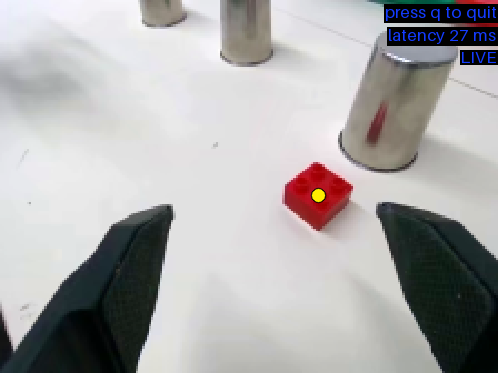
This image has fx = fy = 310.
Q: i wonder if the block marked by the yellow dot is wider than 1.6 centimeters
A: Yes.
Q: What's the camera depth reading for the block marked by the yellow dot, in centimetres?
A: Around 19.0 centimeters.
